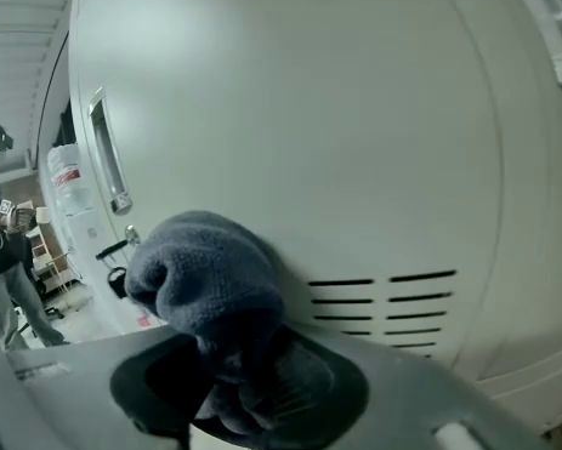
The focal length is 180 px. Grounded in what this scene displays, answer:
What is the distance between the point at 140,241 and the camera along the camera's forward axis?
0.414 ft

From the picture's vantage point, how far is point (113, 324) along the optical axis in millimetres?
779

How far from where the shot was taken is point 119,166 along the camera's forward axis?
4.15 inches

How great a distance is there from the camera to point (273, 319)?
81mm

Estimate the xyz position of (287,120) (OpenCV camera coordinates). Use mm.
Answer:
(4, -41, 68)

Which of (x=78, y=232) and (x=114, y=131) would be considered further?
(x=78, y=232)

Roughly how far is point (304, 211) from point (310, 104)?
0.042m

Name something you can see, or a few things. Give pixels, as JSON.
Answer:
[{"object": "cloth", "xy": [203, 278]}]

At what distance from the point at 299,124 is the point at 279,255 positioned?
0.067 meters

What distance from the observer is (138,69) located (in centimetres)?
7.4

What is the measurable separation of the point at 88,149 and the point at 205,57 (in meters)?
0.166

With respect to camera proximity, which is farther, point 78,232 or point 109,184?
point 78,232

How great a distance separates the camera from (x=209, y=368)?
7.1 cm

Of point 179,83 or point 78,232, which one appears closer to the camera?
point 179,83

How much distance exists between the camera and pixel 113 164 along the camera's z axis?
107mm

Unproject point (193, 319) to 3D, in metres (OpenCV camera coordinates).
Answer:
(-0.034, 0.039, 0.063)

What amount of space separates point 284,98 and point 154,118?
7.9 cm

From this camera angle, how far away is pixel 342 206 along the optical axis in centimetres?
7.3
